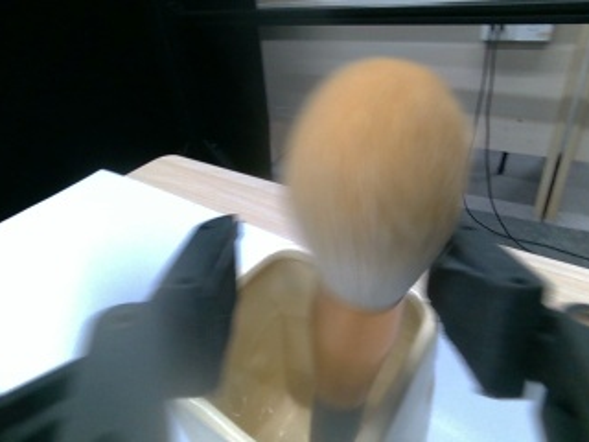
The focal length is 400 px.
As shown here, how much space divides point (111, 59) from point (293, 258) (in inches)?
53.13

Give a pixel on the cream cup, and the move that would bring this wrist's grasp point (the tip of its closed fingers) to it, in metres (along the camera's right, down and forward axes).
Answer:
[277, 323], offset (-0.018, 0.042, 0.078)

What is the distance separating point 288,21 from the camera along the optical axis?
1.04 meters

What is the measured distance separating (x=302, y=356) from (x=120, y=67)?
1.36 metres

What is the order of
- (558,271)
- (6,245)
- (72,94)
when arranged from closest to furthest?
(558,271)
(6,245)
(72,94)

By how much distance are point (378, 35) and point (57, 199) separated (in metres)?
1.15

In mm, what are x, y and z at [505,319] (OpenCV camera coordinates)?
(41, 19, 77)

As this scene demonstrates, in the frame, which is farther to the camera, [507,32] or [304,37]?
[304,37]

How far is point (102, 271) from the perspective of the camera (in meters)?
0.35

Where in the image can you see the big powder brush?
[374, 185]

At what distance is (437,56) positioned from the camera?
48.25 inches

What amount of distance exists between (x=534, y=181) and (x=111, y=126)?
1539 millimetres

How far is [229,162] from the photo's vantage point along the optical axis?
59.44 inches

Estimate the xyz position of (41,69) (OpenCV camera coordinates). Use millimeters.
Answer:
(-712, -428, 1121)

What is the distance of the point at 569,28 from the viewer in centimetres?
101.3

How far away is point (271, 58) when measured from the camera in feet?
5.15

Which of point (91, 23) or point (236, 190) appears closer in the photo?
point (236, 190)

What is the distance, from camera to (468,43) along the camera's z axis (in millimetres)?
1159

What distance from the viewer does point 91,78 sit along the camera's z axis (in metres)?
1.23
